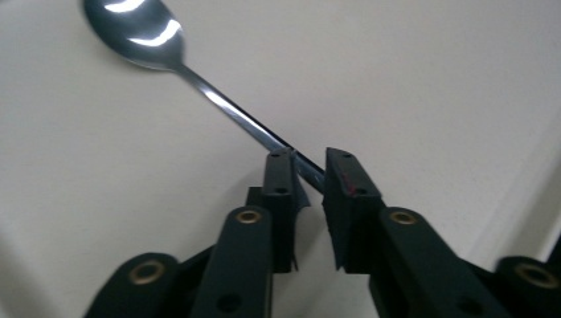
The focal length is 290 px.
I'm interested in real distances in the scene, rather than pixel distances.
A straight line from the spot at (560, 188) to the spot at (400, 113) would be 8 cm long.
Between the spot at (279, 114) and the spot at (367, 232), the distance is 7 cm.
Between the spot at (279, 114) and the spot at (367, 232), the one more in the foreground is the spot at (367, 232).
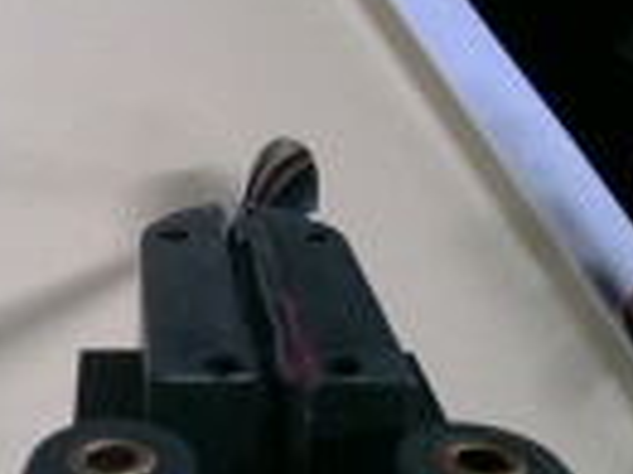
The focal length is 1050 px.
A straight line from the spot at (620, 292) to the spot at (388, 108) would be 16 cm long.
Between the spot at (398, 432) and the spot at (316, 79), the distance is 27 cm.
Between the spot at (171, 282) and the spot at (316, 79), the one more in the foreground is the spot at (171, 282).
